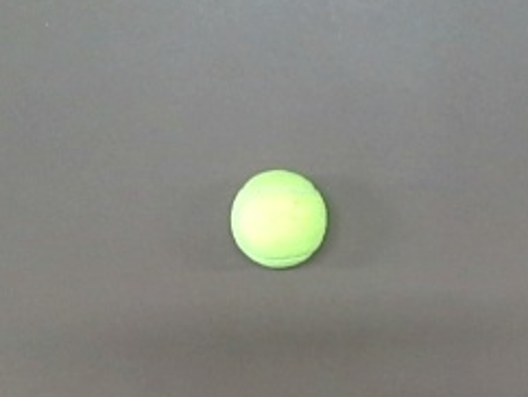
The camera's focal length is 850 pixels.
Tell me the width of the tennis ball in the real world. Measure in centimetres.
Answer: Around 6.3 centimetres.
